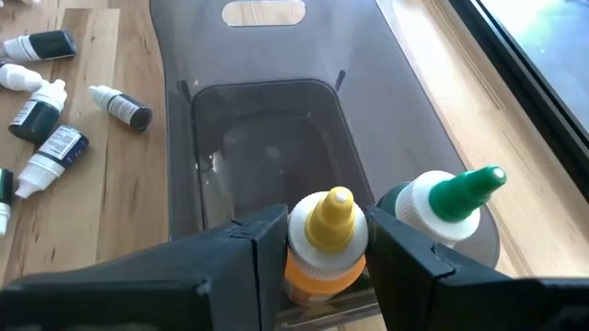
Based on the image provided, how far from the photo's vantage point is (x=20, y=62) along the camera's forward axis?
22.2cm

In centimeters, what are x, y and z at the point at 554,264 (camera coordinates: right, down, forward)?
(18.3, 7.1, 21.2)

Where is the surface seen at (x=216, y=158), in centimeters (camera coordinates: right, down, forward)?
(-5.9, -0.5, 21.2)

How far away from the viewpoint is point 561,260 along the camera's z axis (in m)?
0.214

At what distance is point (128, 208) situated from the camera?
18.8 centimetres

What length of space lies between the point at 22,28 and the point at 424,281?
0.341 metres

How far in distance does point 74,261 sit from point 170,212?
57mm

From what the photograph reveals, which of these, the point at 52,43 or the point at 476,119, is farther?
the point at 476,119

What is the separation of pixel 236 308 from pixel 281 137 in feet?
0.609

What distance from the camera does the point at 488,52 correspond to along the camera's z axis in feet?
1.039

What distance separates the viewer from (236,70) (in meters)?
0.242

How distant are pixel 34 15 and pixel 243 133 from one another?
0.213 m

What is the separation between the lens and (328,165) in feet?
0.733

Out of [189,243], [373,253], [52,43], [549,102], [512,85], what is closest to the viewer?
[189,243]

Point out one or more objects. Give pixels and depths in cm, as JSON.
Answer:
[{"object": "green-tipped bottle", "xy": [442, 208], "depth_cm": 11.6}, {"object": "smooth translucent bin", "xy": [266, 119], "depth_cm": 23.3}]

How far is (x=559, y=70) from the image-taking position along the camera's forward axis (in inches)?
62.36

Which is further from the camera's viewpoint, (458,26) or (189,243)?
(458,26)

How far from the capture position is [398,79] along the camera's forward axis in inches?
10.89
